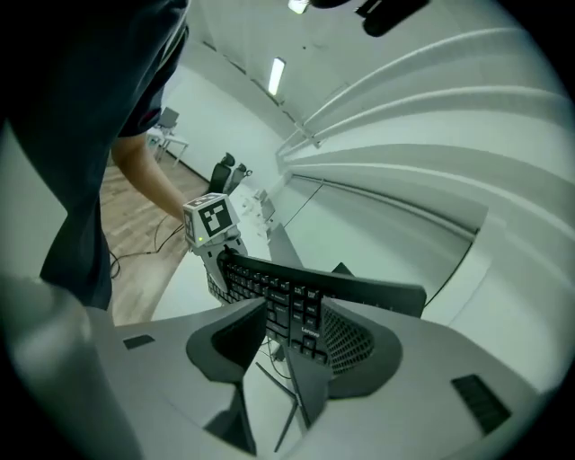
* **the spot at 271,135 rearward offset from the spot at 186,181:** 43 cm.
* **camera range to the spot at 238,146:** 309 cm.
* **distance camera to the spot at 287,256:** 101 cm.
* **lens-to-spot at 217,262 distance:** 25 cm.
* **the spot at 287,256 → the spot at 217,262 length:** 78 cm.
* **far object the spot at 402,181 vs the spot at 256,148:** The spot at 256,148.
